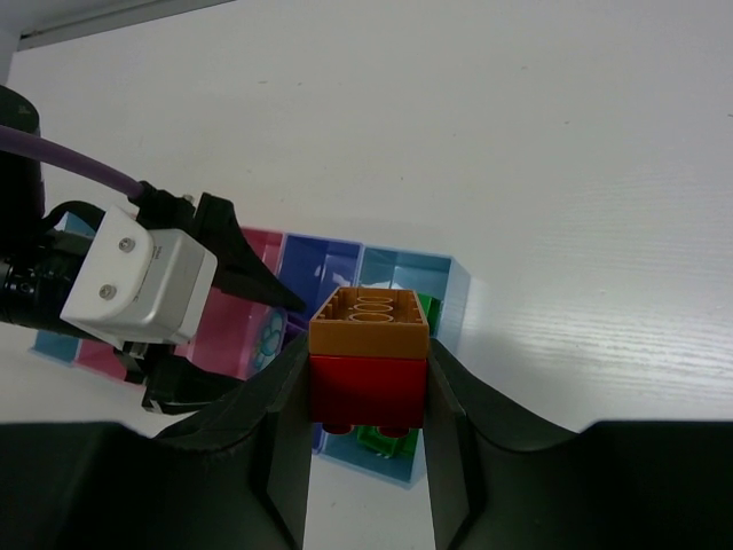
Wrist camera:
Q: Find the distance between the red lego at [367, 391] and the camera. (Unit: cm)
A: 12.1 cm
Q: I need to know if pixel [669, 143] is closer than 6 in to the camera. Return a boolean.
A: False
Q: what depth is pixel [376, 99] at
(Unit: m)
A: 0.457 m
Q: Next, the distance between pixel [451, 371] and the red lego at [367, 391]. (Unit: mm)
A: 26 mm
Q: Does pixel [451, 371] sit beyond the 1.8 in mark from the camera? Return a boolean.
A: True
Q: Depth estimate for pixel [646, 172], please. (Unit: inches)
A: 13.9 in
